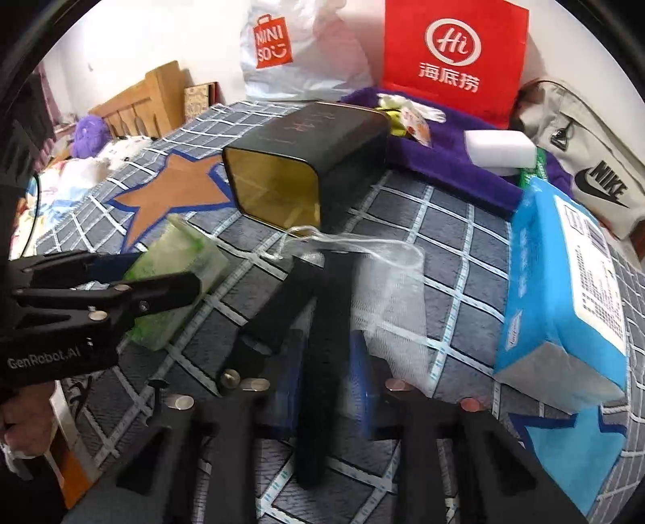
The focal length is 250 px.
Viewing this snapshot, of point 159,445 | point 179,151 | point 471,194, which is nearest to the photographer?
point 159,445

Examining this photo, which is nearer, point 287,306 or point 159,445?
point 159,445

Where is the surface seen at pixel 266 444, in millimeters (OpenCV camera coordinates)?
(-29, 80, 95)

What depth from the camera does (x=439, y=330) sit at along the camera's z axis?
0.128 m

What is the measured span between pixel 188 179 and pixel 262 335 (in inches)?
7.73

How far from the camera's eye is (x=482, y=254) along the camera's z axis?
162mm

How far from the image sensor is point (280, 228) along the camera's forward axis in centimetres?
17.4

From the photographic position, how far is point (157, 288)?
0.098 metres

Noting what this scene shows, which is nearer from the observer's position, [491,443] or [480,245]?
[491,443]

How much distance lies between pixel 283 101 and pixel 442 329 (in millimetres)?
446

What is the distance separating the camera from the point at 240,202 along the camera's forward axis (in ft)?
0.581

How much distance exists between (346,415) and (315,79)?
438 mm

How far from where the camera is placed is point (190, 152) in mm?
260

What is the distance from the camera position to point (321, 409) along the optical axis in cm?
10.4

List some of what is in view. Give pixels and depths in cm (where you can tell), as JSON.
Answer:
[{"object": "red bag", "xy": [451, 60]}, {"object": "purple towel", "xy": [448, 161], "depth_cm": 18.2}, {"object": "white sponge", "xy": [500, 148], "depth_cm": 19.3}, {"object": "blue tissue box", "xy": [564, 290]}, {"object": "grey Nike pouch", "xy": [593, 173]}, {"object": "white mesh bag", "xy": [386, 290]}]

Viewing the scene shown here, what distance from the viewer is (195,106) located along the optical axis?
0.601m

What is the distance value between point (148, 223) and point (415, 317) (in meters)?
0.232

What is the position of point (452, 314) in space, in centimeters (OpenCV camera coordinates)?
(7.5, 2.4, 13.4)
